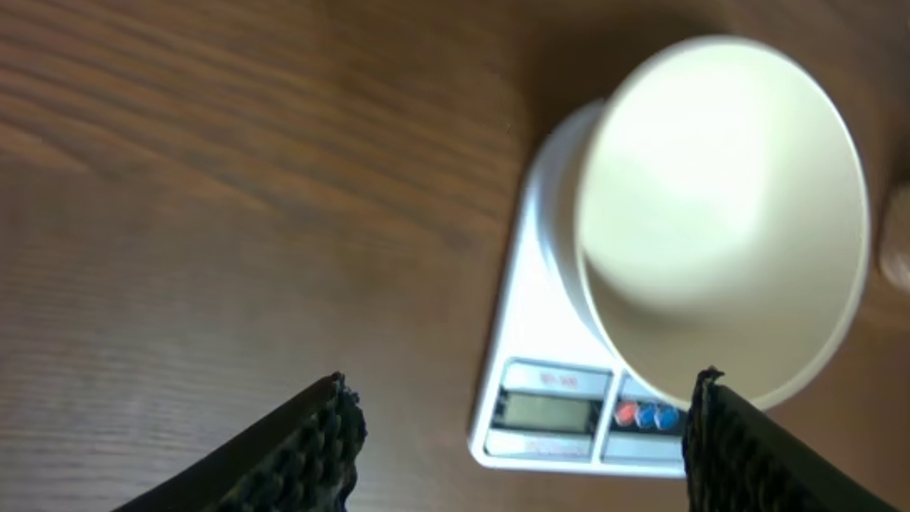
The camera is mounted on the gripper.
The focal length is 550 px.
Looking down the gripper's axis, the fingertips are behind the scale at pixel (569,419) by 15.6 cm.
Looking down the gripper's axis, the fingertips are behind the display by 15.1 cm.
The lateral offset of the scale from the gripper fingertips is 2.4 cm right.
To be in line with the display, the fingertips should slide 0.3 cm right.
